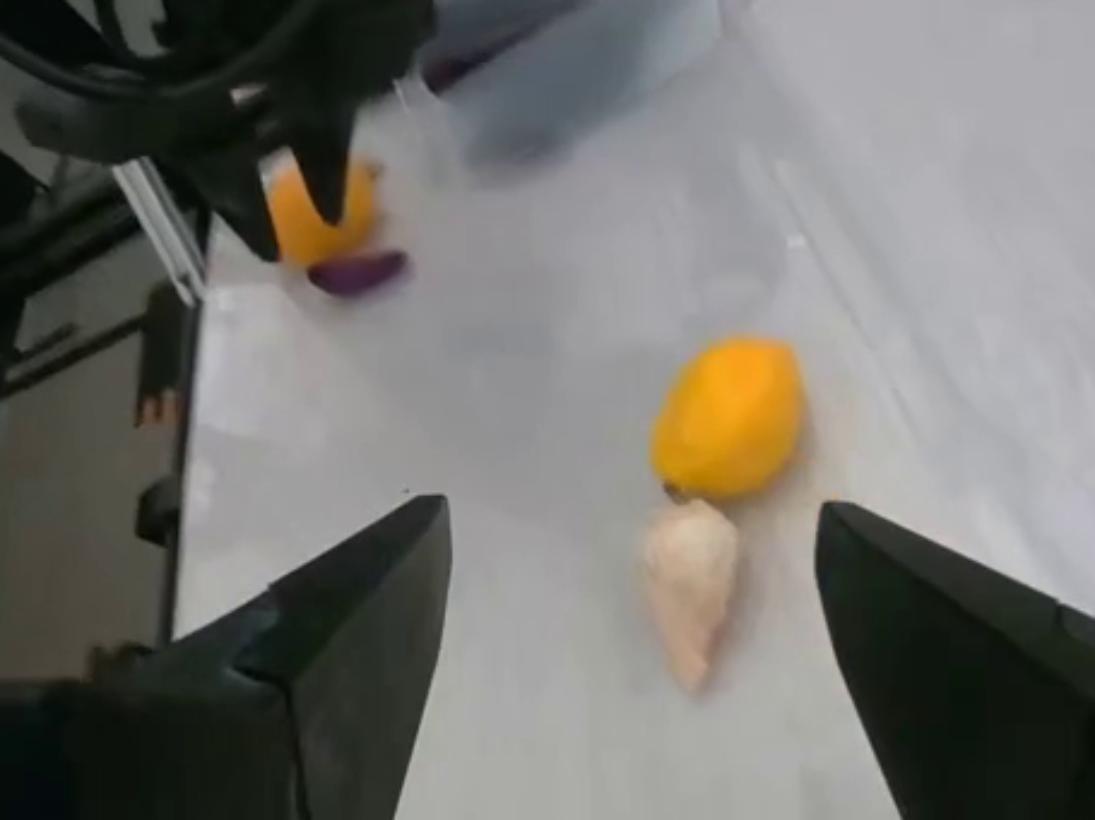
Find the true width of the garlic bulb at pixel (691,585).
Around 3.0 centimeters.
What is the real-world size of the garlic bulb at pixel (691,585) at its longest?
Around 6.9 centimeters.
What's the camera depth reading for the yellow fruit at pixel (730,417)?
Around 27.9 centimeters.
